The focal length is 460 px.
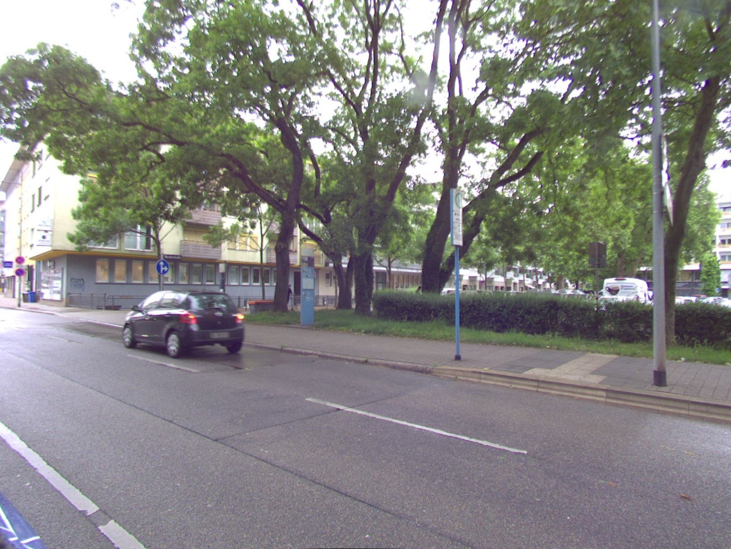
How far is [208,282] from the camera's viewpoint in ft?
137

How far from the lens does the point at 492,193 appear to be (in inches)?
721

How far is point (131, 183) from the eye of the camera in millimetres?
21464

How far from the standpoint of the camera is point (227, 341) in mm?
9678

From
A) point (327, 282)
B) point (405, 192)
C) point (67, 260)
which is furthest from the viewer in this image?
point (327, 282)

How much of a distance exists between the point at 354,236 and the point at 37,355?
10703mm

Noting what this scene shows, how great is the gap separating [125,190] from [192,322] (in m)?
15.6

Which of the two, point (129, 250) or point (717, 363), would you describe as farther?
point (129, 250)

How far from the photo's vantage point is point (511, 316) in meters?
14.1

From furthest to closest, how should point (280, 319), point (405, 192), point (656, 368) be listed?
point (405, 192)
point (280, 319)
point (656, 368)

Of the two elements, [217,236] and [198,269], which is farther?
[198,269]

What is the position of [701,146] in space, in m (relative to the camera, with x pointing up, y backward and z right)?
(2.92, -10.87, 7.89)

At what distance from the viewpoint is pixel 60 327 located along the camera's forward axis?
60.0ft

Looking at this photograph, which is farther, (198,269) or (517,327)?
(198,269)

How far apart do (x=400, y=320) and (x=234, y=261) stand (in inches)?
1103

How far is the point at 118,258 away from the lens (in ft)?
113

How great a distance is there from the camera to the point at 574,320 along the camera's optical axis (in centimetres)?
1366

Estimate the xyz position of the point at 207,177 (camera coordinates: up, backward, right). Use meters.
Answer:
(4.50, -21.58, -7.55)

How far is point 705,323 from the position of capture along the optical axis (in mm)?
11338

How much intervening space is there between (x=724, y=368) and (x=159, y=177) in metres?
24.2

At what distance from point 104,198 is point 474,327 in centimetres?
1813

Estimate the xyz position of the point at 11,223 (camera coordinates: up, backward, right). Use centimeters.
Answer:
(636, -5774, -4576)

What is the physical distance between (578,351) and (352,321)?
7.69m
